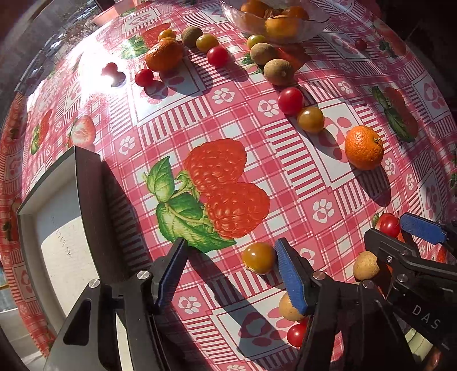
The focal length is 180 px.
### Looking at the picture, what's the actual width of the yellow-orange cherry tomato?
2.2 cm

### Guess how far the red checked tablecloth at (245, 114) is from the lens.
13.1 cm

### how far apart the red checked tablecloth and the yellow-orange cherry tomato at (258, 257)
10.8 cm

